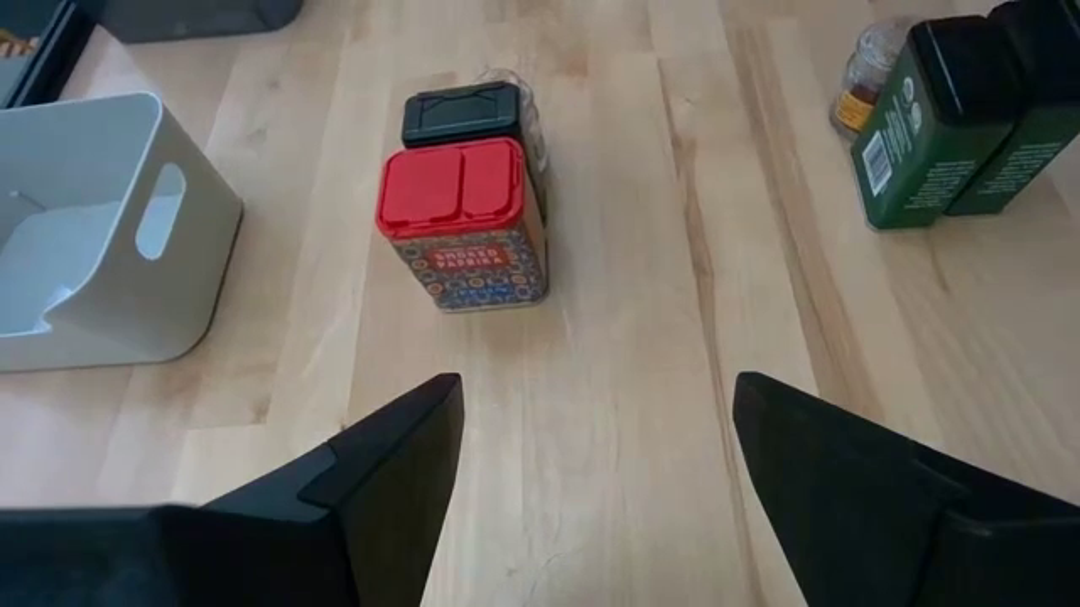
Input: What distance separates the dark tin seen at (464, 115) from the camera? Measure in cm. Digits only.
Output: 25.4
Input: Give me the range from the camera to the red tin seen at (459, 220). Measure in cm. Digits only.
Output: 23.2
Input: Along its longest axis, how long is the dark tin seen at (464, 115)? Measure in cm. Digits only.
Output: 5.7
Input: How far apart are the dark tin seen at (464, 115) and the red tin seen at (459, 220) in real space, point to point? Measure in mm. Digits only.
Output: 57
